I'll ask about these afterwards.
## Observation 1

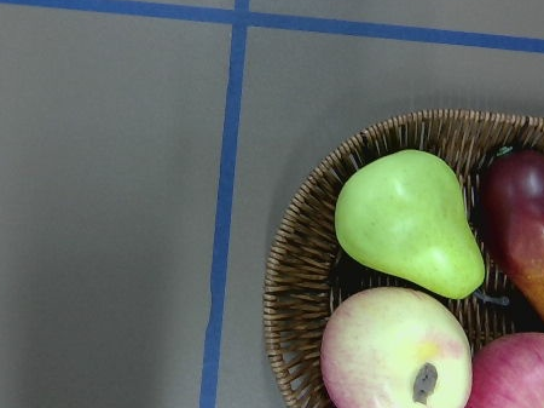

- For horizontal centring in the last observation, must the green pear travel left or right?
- left
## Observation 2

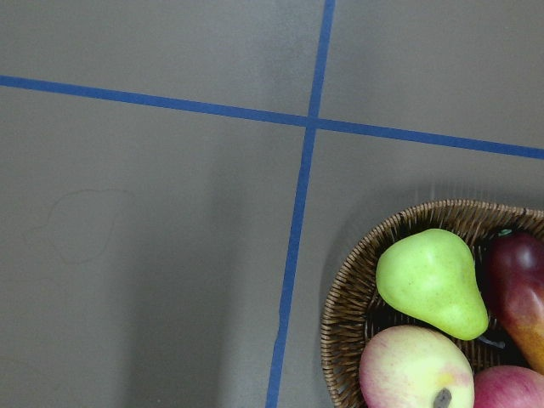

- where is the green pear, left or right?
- right
